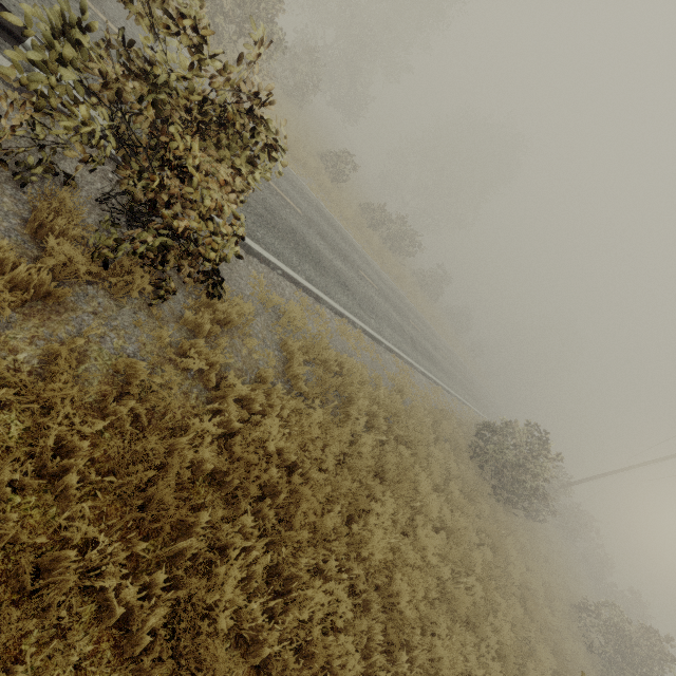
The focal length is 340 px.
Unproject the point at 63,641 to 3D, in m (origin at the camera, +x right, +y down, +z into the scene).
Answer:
(-1.94, 2.15, 2.39)

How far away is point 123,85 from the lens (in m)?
2.76

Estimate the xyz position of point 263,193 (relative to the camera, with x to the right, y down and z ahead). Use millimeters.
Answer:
(-2034, -3939, 9234)

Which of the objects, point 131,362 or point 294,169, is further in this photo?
point 294,169

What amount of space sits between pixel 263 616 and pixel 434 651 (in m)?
3.80

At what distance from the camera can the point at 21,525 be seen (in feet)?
8.36

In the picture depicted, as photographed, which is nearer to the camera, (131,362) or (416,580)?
(131,362)

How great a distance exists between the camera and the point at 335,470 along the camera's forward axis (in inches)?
245

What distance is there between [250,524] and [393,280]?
2057 cm

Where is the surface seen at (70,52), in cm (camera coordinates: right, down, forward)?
(-211, -225, 266)

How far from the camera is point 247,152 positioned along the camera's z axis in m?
3.59

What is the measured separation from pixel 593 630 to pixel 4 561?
2864cm

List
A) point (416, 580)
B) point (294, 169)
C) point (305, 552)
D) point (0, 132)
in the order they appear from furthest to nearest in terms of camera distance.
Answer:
point (294, 169), point (416, 580), point (305, 552), point (0, 132)

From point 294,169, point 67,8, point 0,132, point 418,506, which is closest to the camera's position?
point 67,8

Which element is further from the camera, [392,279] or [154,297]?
[392,279]

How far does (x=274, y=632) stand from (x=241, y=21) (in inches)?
699

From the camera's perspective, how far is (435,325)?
31.1 metres

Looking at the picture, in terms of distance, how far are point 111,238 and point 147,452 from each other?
7.04 feet

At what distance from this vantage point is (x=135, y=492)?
2.99 meters

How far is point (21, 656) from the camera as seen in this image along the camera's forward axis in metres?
2.25

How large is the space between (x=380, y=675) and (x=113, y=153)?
8007mm
